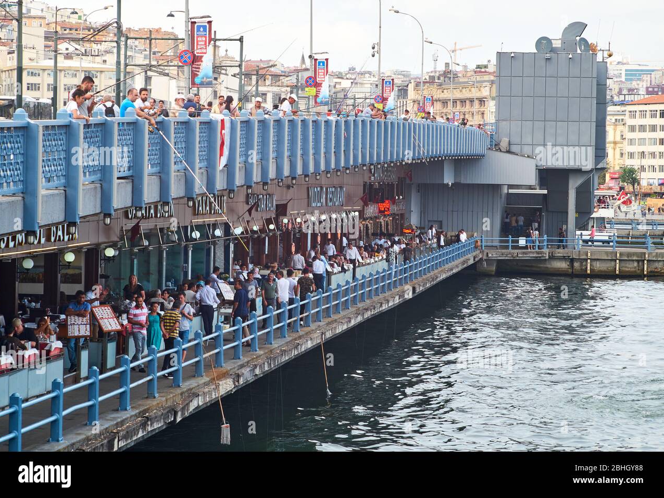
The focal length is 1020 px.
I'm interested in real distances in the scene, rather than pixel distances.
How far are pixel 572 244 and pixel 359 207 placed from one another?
769 inches

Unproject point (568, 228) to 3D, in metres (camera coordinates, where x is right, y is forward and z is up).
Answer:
(14.50, 62.61, 1.26)

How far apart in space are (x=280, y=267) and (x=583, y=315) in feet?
48.2

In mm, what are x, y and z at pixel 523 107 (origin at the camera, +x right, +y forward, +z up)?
(11479, 61171, 8500)

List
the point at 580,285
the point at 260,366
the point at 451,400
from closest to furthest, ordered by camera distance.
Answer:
the point at 260,366, the point at 451,400, the point at 580,285

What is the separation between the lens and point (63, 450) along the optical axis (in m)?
13.8

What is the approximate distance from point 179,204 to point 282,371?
5.29m

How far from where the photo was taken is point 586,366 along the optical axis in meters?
31.0

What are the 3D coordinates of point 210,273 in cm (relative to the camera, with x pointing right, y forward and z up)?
(-362, 3032, -72)

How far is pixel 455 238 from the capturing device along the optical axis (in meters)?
59.2

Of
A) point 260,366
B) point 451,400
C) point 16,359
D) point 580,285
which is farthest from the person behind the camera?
point 580,285

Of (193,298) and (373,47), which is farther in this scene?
(373,47)

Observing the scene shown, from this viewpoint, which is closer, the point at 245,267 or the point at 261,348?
the point at 261,348

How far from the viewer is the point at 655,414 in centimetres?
2470

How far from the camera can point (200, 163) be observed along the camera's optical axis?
21.4 metres

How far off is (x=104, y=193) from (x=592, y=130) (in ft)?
158

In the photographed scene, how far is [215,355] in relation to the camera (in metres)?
20.5

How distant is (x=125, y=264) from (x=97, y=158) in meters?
9.61

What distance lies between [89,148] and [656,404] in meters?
16.5

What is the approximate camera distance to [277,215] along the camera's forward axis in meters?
36.0

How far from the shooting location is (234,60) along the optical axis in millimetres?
59524

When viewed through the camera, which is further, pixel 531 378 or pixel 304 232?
pixel 304 232

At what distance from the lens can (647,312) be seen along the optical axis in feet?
143
